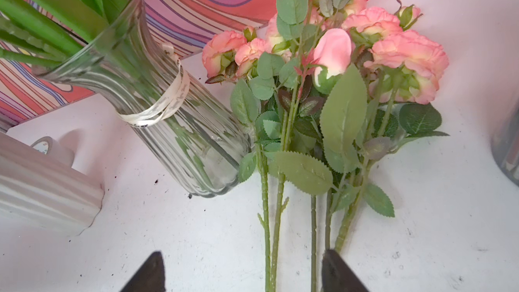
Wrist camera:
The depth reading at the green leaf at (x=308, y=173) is 24.1 centimetres.
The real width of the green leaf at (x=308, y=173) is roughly 2.9 centimetres.
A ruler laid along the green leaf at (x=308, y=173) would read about 5.7 centimetres.
